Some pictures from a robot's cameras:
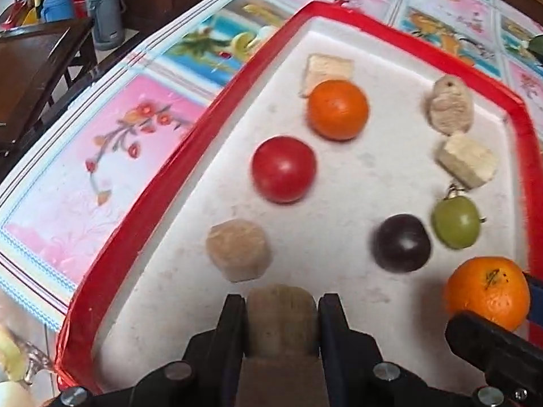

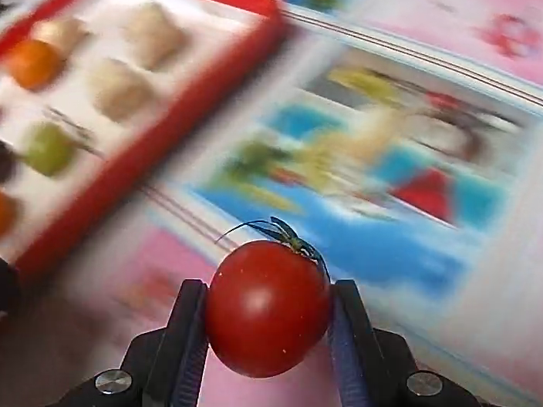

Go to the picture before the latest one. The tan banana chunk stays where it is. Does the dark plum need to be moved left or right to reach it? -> Left
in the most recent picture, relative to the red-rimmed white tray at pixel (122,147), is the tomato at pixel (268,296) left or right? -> Right
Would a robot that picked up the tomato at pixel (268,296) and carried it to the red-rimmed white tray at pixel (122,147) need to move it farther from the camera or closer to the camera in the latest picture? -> Farther
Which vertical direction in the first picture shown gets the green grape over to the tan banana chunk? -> Down
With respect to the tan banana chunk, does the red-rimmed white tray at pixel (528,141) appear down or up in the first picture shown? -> Up
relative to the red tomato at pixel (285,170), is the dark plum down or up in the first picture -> Down
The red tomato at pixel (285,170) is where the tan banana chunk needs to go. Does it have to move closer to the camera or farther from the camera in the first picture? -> Farther
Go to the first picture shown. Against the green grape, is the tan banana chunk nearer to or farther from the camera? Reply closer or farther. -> Closer
